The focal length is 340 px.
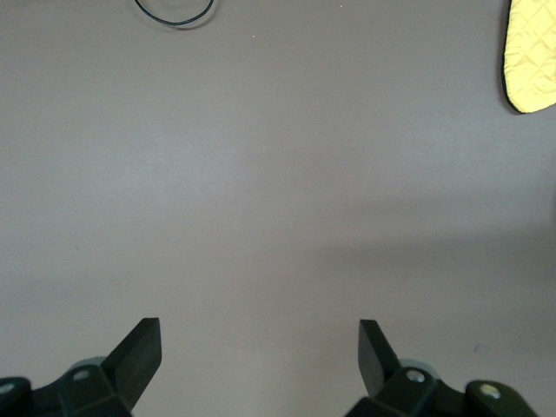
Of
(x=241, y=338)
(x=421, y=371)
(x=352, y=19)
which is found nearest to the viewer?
(x=421, y=371)

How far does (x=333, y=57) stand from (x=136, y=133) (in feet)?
1.187

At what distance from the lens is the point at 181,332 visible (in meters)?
0.615

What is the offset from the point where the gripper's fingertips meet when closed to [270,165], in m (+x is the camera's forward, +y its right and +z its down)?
(0.421, -0.007, -0.143)

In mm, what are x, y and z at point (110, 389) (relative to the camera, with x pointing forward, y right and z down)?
(107, -55, 57)

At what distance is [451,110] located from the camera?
574mm

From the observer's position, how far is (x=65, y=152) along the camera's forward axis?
23.15 inches

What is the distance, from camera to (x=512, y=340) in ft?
2.000

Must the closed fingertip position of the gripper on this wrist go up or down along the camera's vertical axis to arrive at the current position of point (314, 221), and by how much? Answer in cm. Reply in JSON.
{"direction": "up", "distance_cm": 4.7}

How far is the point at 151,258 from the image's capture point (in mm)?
603

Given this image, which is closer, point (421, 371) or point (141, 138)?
point (421, 371)

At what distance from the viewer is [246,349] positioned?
24.27 inches

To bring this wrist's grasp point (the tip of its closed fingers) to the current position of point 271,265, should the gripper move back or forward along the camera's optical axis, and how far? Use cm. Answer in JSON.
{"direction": "forward", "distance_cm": 43.6}

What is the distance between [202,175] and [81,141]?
22.2 centimetres

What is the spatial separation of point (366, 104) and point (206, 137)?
0.281 m

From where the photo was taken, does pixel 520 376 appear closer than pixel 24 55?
No

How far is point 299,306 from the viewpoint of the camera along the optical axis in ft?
1.991

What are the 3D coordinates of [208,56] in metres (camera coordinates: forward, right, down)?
(0.570, -0.124, -0.266)

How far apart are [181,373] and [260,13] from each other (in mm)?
657

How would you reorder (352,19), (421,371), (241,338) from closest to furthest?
(421,371) < (352,19) < (241,338)

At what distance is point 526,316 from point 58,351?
862 mm

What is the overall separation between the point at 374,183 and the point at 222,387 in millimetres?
466

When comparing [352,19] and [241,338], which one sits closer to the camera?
[352,19]

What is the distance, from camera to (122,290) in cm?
61.0

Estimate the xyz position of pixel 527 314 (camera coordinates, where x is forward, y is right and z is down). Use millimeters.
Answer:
(605, 448, 185)

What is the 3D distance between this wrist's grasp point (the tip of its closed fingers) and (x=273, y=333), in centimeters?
47.5

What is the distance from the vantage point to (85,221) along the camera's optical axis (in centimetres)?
59.9
